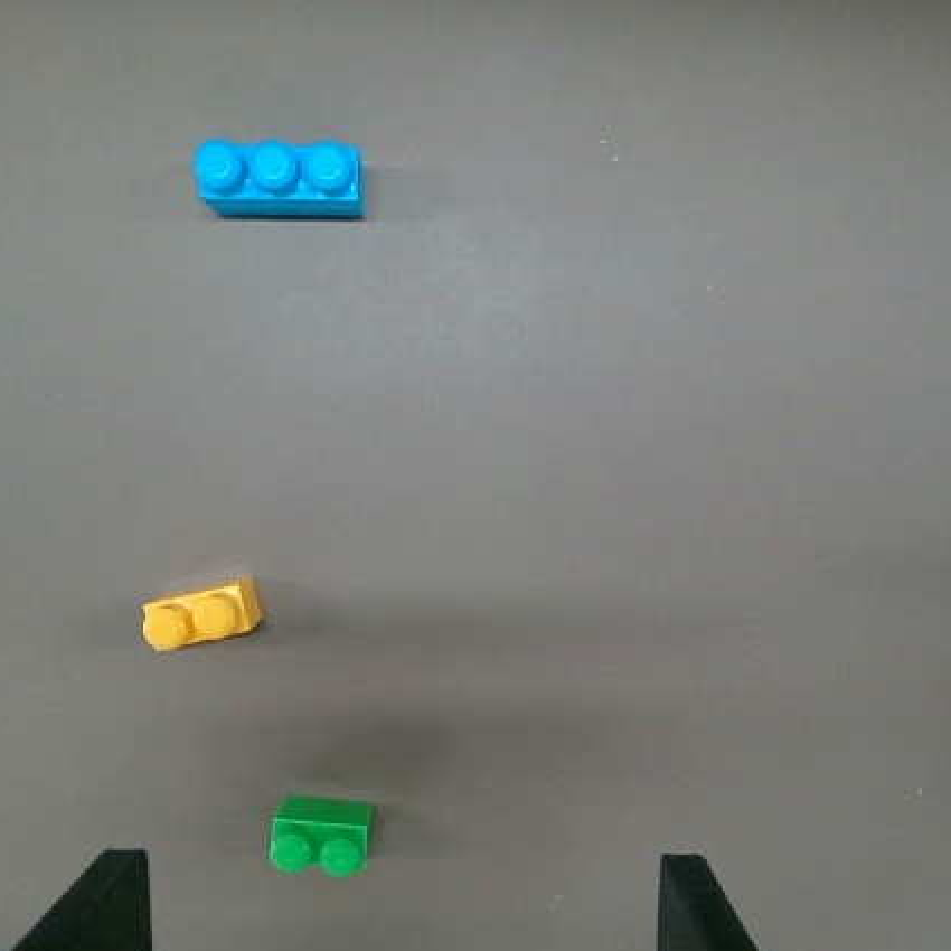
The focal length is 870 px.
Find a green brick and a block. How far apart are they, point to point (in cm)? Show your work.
Green brick: pixel (325, 833), depth ~ 56.4 cm
Block: pixel (269, 177), depth ~ 50.1 cm
Gap across the image ~ 40.2 cm
Depth gap = 56.4 - 50.1 = 6.3 cm
Total distance = sqrt(gap across the image**2 + depth gap**2) = sqrt(40.2**2 + 6.3**2) = 40.7 cm
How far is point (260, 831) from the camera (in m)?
0.61
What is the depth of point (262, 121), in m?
0.54
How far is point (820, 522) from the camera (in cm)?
58.4
